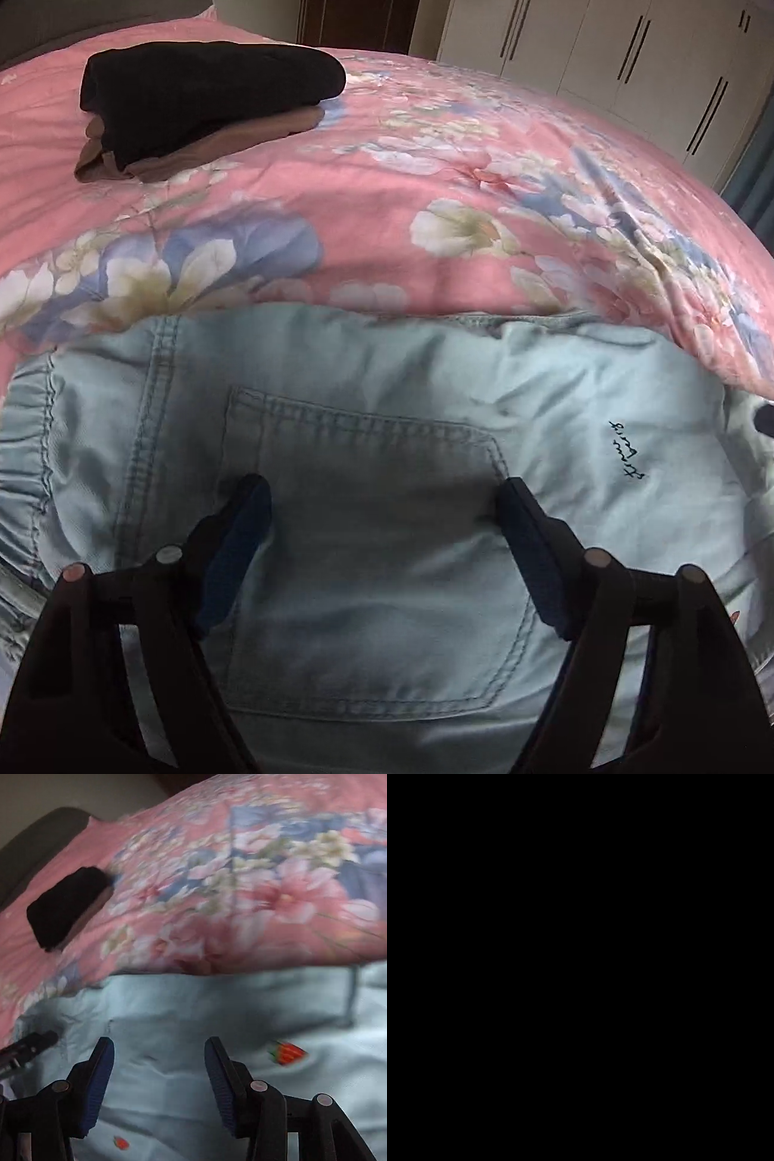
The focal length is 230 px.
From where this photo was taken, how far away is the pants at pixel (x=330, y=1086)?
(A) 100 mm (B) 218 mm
A

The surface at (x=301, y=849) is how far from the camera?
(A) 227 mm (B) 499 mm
A

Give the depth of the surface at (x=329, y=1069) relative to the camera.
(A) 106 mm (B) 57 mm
A

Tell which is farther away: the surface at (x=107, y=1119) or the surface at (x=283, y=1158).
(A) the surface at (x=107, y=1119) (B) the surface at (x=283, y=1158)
A

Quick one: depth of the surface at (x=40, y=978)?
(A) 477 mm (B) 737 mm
A

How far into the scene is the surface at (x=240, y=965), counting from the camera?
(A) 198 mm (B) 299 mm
A

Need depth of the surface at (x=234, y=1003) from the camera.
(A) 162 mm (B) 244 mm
A

